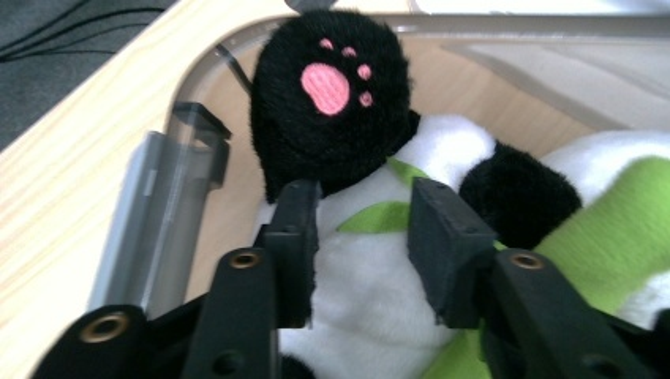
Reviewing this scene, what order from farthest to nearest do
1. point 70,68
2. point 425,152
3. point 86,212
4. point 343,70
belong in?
point 70,68, point 86,212, point 425,152, point 343,70

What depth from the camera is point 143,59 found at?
280 millimetres

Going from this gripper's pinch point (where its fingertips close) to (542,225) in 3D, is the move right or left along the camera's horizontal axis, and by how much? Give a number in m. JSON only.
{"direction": "right", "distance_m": 0.045}

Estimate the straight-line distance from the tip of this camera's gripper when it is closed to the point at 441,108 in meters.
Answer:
0.155

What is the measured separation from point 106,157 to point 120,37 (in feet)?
3.701

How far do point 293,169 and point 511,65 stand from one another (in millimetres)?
219

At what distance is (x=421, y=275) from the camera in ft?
0.282

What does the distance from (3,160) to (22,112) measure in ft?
3.628

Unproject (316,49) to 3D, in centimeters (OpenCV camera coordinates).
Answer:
(-0.4, -3.3, 8.2)

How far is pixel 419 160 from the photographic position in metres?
0.103

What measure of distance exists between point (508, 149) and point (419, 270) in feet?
0.155

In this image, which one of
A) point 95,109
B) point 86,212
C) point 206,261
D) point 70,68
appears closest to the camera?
point 206,261

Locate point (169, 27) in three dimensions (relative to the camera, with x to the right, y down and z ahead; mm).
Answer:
(-139, -137, 287)

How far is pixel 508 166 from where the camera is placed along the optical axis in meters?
0.094

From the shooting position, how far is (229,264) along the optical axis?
66mm

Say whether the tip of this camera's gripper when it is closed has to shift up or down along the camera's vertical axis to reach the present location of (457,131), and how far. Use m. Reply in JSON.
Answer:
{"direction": "up", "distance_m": 0.026}

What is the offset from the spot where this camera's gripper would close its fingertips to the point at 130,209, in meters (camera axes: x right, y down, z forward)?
(-0.080, -0.001, 0.004)

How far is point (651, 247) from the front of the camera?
0.203 ft

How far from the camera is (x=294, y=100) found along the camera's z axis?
0.082 m

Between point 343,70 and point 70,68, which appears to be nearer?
point 343,70

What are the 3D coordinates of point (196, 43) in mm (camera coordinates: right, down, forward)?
(-113, -120, 278)

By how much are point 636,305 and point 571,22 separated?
233 millimetres

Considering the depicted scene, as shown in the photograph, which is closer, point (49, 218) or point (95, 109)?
point (49, 218)

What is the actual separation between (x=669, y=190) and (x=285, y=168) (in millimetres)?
82

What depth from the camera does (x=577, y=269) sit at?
69 mm

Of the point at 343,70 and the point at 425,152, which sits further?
the point at 425,152

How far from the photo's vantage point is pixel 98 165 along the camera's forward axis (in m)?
0.256
